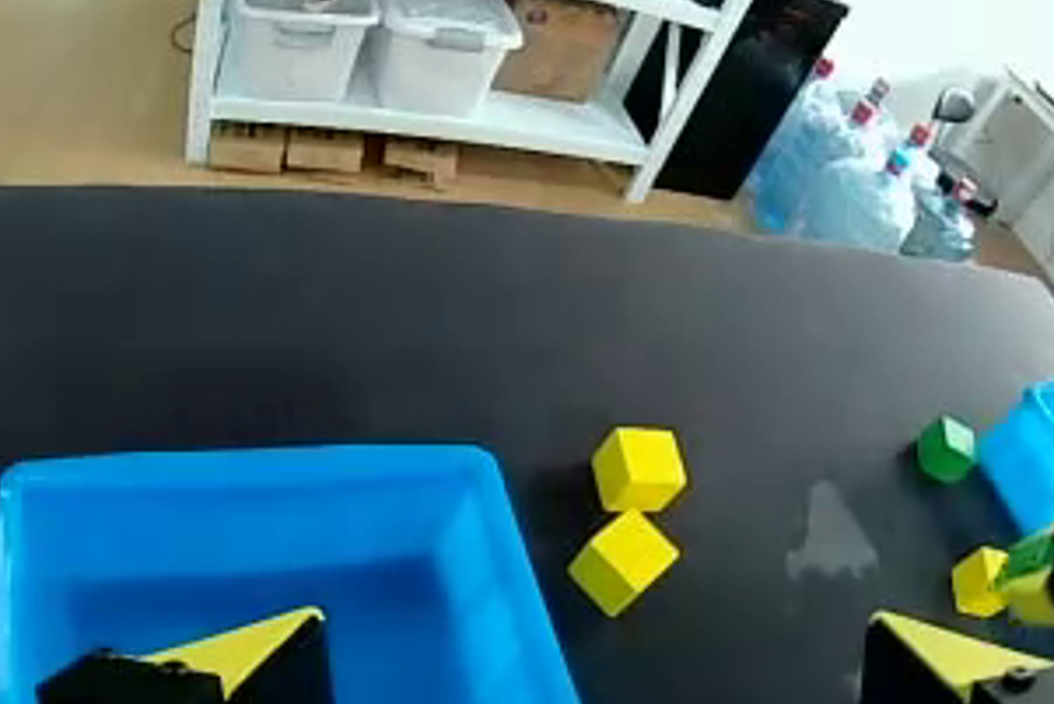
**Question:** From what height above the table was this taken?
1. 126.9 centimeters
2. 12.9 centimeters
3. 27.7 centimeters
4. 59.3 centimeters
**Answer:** 3

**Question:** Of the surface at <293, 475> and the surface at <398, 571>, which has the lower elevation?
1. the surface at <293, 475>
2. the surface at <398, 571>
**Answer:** 2

